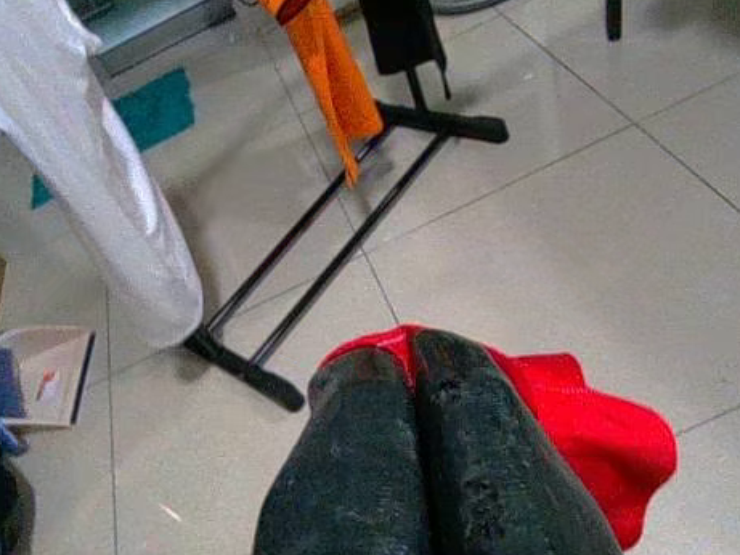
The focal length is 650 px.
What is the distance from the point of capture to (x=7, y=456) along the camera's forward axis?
1.090 m

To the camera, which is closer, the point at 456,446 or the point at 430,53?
the point at 456,446

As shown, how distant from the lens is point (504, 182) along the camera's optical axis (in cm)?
108.3

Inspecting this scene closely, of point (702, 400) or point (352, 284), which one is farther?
point (352, 284)

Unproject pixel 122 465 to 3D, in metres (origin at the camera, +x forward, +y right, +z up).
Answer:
(1.009, -0.396, -0.302)

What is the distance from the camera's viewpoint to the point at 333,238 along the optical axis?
114.8 centimetres

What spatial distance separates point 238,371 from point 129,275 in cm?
24.0

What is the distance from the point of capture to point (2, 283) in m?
1.430

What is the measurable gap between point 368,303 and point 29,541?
65.2cm

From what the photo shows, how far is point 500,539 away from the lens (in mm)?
56

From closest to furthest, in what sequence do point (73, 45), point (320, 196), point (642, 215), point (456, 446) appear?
point (456, 446) < point (73, 45) < point (642, 215) < point (320, 196)

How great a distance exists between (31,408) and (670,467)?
4.086 ft

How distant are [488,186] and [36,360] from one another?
908 mm

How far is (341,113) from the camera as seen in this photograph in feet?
3.324

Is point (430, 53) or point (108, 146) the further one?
point (430, 53)

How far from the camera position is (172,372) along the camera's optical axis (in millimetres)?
1088

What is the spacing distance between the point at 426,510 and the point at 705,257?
36.40 inches

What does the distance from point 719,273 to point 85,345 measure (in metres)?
1.062

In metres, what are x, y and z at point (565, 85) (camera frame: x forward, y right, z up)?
(1.174, 0.350, 0.343)

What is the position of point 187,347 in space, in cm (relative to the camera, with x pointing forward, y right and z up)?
(106.0, -30.5, -11.7)

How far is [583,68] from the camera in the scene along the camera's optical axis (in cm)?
121.7

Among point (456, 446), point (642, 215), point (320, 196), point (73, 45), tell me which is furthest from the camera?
point (320, 196)

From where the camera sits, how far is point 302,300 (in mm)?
1077
